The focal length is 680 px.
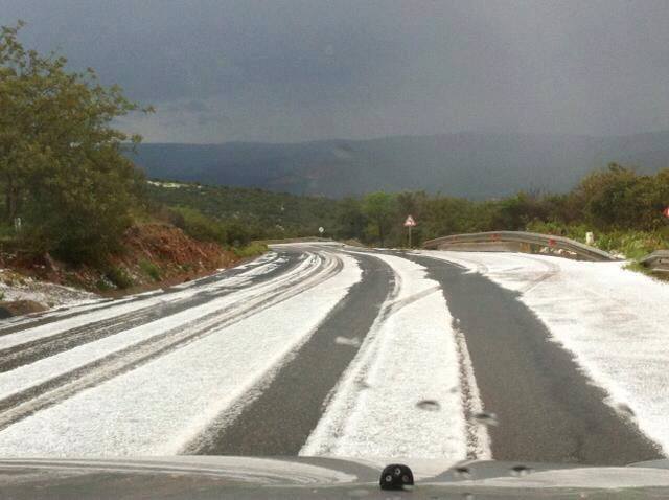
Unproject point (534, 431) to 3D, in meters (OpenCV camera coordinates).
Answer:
(1.34, 1.21, 4.55)

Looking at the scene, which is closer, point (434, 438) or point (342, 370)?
point (434, 438)

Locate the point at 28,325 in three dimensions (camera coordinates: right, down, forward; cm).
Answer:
(-433, 107, 962)

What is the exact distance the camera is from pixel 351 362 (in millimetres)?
6812

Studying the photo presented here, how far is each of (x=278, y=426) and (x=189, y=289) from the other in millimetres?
10656

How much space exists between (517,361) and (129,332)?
4.98 metres

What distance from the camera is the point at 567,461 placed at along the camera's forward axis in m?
3.94

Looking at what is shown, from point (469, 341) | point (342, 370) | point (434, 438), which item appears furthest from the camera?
point (469, 341)

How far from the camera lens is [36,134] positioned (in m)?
14.4

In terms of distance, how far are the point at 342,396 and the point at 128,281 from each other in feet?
38.0

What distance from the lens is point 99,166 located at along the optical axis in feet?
50.7

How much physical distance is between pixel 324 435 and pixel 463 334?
415 centimetres

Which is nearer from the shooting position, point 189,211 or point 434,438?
point 434,438

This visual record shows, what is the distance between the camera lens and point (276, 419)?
4895mm

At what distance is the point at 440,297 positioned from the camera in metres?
12.1

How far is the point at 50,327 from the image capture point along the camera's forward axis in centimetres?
936

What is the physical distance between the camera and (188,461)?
3.57m

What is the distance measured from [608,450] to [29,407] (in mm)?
4208

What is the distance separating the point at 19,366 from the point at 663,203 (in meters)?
29.7

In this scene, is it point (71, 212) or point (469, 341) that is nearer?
point (469, 341)

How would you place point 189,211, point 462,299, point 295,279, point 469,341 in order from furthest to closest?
point 189,211, point 295,279, point 462,299, point 469,341

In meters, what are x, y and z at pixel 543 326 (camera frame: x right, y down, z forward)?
(2.67, 0.98, 8.70)

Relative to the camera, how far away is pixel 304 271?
2005cm
